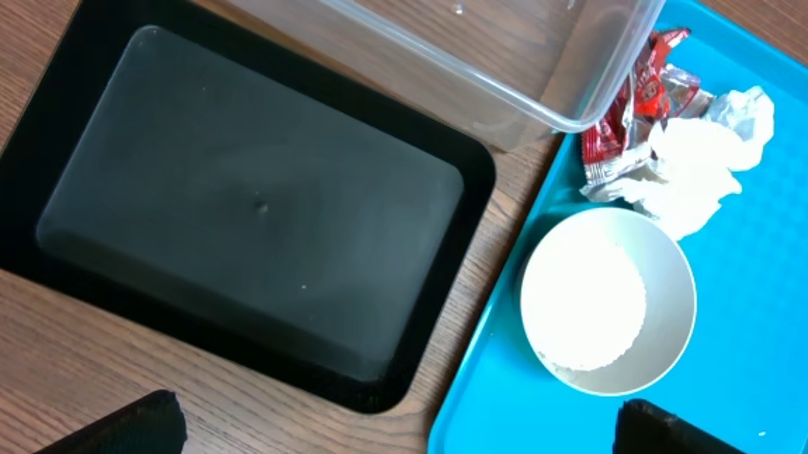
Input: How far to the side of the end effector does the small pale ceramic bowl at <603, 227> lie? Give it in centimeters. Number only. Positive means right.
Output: 14.2
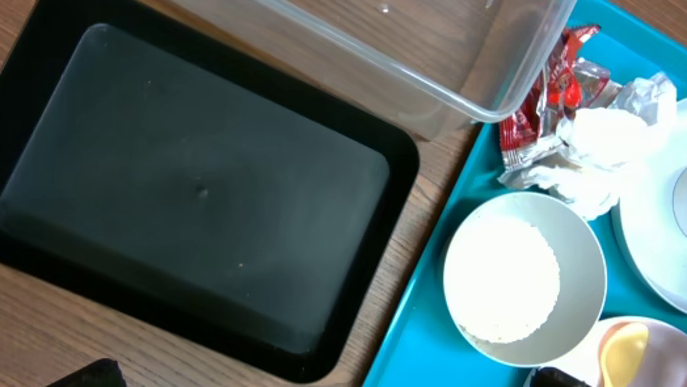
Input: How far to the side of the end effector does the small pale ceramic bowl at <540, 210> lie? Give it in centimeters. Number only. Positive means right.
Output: 15.6
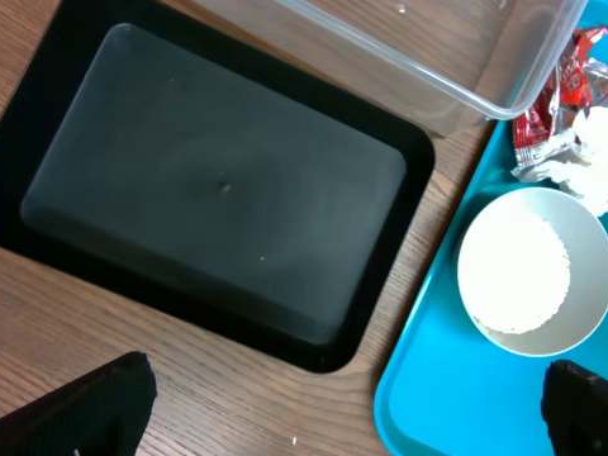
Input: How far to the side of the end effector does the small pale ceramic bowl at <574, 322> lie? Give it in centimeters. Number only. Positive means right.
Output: 17.0
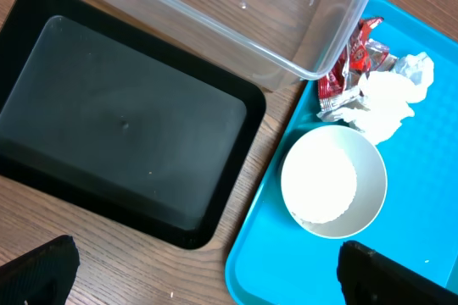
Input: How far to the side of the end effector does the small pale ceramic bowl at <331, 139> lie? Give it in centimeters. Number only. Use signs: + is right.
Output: 14.4
